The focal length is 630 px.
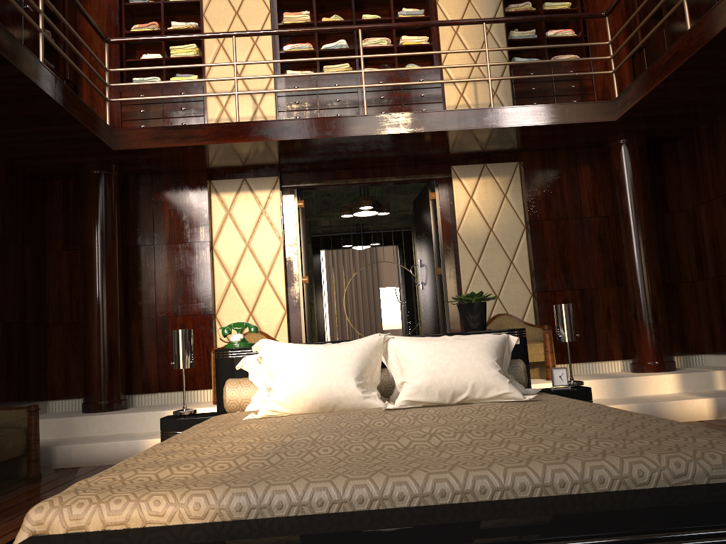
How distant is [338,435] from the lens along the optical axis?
165cm

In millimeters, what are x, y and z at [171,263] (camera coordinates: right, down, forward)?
(-1587, -68, 5221)

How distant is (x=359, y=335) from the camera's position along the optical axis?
719 centimetres

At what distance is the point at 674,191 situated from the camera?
541cm

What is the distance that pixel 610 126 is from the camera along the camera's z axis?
491 cm

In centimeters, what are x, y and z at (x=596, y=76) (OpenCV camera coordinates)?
(211, -177, 567)

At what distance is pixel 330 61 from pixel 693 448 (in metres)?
5.36

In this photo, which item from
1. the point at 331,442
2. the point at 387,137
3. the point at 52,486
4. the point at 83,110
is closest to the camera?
the point at 331,442

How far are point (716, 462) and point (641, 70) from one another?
5.24 m

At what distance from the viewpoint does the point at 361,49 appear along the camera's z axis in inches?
191

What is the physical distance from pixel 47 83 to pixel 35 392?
2.48 meters

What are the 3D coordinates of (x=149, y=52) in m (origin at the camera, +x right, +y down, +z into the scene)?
(-2.01, -2.08, 5.93)

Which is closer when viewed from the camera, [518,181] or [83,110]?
[83,110]

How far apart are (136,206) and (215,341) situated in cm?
132

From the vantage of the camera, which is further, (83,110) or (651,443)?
(83,110)

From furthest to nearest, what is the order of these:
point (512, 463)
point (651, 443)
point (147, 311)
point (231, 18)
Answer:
point (231, 18) → point (147, 311) → point (651, 443) → point (512, 463)

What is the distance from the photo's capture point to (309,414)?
233 cm

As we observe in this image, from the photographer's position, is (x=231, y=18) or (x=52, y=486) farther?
(x=231, y=18)

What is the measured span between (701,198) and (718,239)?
40 cm

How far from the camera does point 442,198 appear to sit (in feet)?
18.3

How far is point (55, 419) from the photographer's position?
442cm

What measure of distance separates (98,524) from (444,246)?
182 inches

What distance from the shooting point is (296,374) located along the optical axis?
91.4 inches
